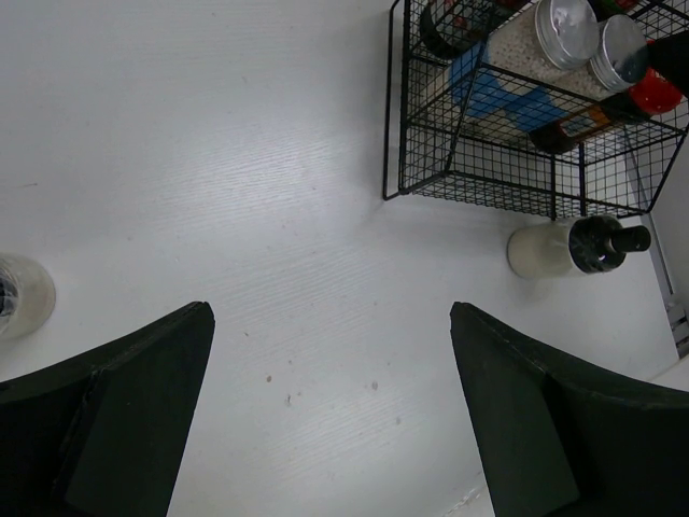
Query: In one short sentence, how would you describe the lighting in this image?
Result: The lighting is dim and uneven, with a soft glare on the white surface.
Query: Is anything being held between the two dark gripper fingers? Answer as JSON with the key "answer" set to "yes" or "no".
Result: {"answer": "no"}
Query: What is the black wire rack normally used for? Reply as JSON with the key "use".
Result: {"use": "holding and organizing items such as jars and bottles"}
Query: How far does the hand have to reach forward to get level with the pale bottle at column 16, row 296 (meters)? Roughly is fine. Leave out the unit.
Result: 0.06
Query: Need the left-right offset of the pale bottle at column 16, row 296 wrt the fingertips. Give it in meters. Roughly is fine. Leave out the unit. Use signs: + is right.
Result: -0.19
